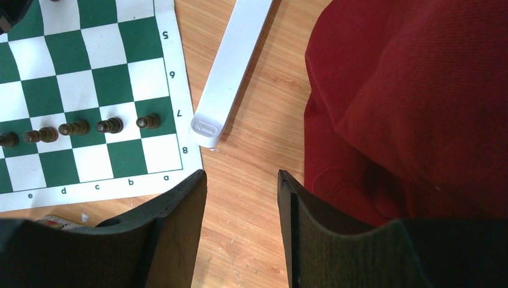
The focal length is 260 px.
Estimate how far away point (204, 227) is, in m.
0.269
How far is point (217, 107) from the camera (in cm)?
23.3
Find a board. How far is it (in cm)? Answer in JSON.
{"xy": [92, 60], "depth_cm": 24.9}
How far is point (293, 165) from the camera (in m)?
0.257
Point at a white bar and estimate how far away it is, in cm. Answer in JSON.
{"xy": [210, 108], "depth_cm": 23.3}
